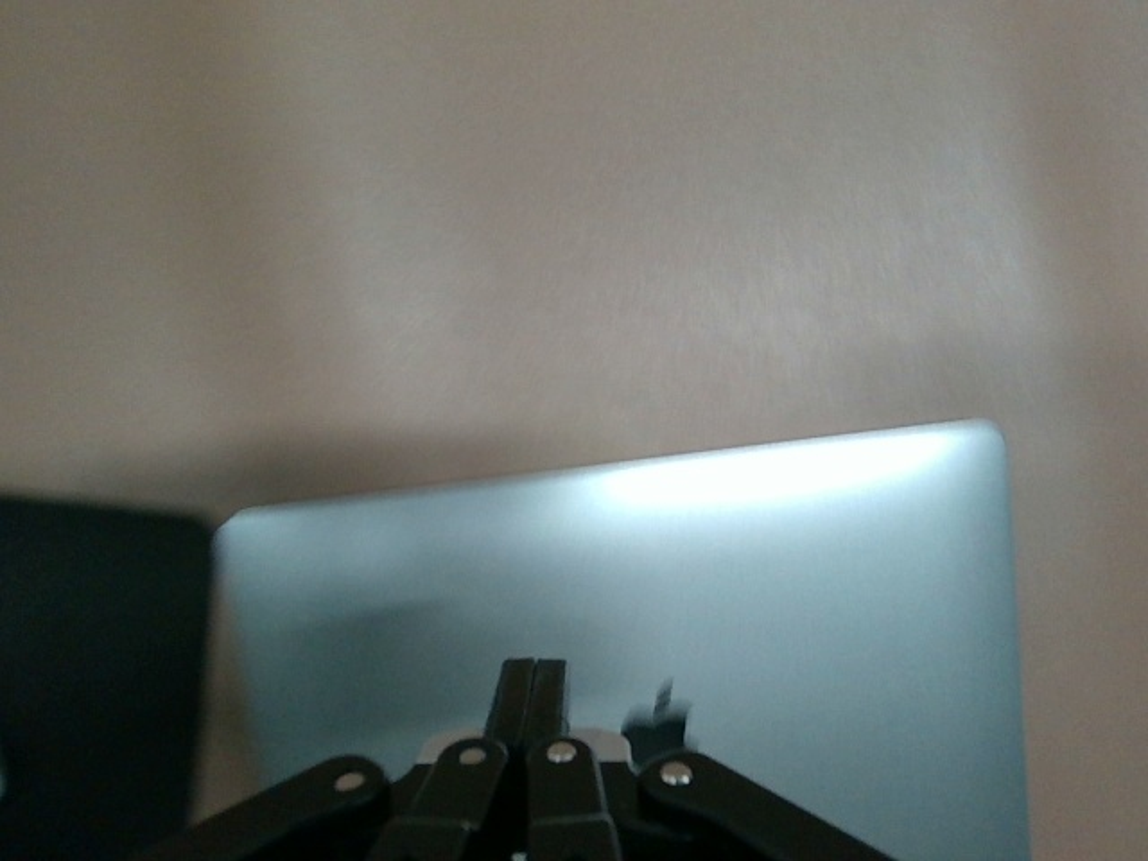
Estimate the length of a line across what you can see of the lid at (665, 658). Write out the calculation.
True span ~ 30.7 cm
Endpoints: (246, 683), (1016, 638)
Span in pixels = sqrt((1016 - 246)**2 + (683 - 638)**2) = 771 px
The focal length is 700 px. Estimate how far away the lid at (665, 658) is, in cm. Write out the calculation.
Distance from the camera = focal length * true span / span in pixels = 700 * 30.7 / 771 = 27.9 cm
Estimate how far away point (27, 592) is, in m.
0.259
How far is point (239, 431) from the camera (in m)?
0.261
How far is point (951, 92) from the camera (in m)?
0.269
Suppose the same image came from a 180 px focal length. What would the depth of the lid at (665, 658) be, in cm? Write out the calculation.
Distance from the camera = focal length * true span / span in pixels = 180 * 30.7 / 771 = 7.2 cm
